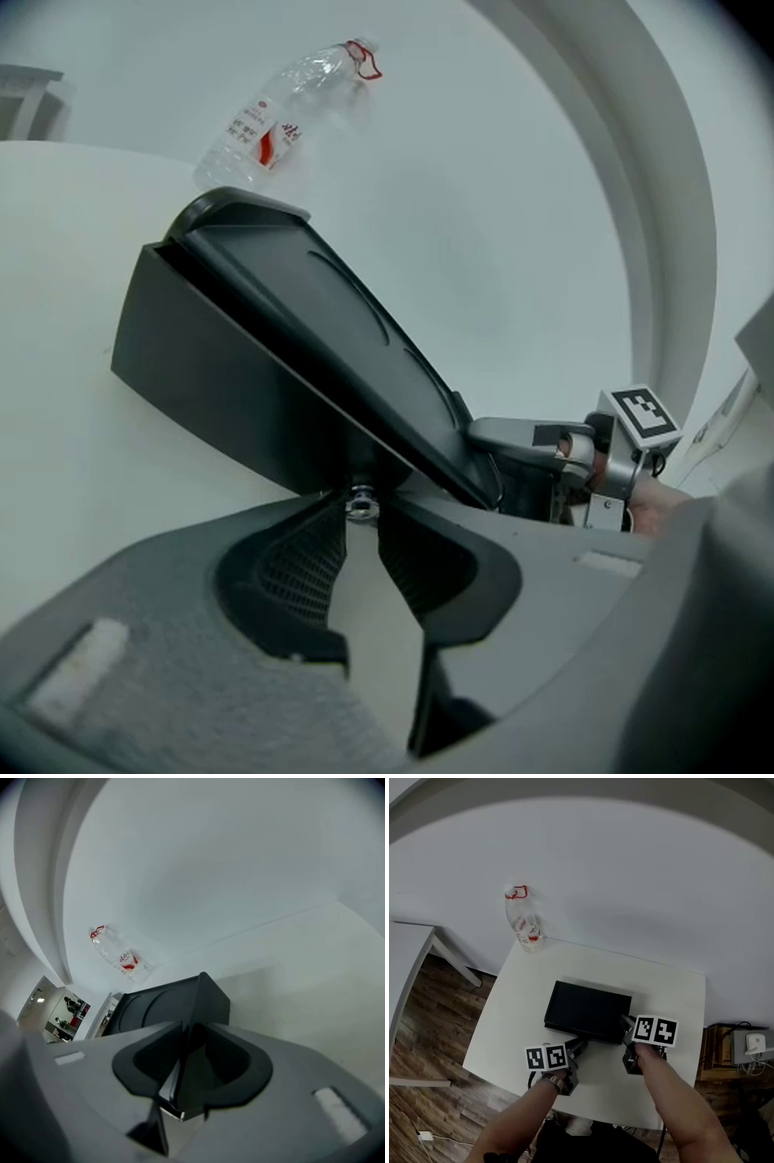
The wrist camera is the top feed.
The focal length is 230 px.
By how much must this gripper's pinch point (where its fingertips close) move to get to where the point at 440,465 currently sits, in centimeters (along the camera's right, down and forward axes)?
(3.7, -0.9, 1.0)

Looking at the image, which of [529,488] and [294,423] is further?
[529,488]

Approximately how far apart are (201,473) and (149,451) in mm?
25

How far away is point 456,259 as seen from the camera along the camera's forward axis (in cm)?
35.4

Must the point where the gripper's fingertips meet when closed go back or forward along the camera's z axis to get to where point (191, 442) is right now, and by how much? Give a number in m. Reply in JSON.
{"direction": "back", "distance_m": 0.030}

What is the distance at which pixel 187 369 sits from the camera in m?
0.073

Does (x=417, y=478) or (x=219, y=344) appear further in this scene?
(x=417, y=478)

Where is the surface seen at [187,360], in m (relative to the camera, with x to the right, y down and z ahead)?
(-0.079, -0.011, 0.071)

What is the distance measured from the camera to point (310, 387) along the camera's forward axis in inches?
3.30

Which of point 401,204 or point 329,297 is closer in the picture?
point 329,297

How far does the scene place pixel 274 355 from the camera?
75 millimetres

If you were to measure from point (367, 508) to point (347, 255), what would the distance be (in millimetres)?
362

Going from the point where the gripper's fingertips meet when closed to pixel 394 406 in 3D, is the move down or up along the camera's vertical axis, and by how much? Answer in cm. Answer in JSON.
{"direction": "up", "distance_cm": 4.3}

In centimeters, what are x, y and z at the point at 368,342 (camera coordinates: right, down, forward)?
(-1.0, -2.4, 12.0)

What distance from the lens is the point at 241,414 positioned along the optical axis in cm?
8.8

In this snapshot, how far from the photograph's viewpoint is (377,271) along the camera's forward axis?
35.6cm

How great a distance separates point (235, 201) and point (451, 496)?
0.178 meters

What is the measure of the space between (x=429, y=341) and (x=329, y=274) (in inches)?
13.13

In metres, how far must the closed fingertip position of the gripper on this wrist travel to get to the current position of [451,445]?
0.061

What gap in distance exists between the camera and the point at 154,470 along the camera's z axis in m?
0.061

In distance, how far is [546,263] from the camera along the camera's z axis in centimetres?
35.5

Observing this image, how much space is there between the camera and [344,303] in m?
0.122

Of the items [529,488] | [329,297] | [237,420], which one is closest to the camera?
[237,420]

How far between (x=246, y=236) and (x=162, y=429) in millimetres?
93

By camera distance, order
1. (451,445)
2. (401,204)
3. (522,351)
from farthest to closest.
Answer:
1. (522,351)
2. (401,204)
3. (451,445)

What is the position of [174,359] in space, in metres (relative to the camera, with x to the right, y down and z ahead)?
(-0.087, -0.012, 0.070)

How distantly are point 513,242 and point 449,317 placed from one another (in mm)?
174
